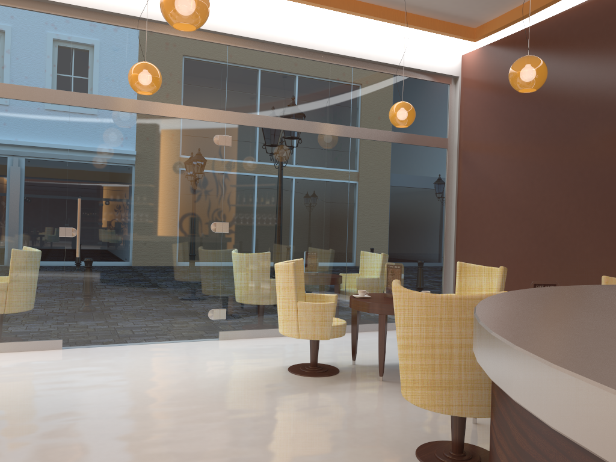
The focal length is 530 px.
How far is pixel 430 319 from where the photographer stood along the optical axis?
2.82 m

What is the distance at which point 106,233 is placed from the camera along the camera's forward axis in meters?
5.63

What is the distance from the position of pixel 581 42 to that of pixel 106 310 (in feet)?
18.9

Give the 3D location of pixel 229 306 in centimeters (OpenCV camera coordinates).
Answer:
(-91, 88, 619)

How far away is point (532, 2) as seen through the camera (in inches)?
238

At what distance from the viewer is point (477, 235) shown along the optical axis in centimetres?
703

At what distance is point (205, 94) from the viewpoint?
6041 mm

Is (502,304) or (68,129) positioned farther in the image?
(68,129)

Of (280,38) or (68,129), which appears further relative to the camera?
(280,38)

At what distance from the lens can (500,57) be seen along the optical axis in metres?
6.75

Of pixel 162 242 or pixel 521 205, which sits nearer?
pixel 162 242

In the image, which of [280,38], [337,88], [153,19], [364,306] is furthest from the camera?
[337,88]

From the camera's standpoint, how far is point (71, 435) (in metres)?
3.26

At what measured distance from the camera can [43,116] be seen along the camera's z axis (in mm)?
5367

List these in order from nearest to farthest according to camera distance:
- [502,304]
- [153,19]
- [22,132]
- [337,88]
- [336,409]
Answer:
[502,304] → [336,409] → [22,132] → [153,19] → [337,88]

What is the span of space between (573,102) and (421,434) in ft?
13.4

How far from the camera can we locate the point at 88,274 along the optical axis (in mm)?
5559

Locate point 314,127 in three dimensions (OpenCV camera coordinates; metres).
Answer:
(0.08, -1.28, 6.59)

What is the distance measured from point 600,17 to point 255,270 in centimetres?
455

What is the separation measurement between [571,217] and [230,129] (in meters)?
3.87

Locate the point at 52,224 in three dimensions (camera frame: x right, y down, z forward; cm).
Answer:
(-260, -7, 541)

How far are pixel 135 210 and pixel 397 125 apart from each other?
303cm

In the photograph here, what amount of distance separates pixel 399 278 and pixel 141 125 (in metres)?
3.18
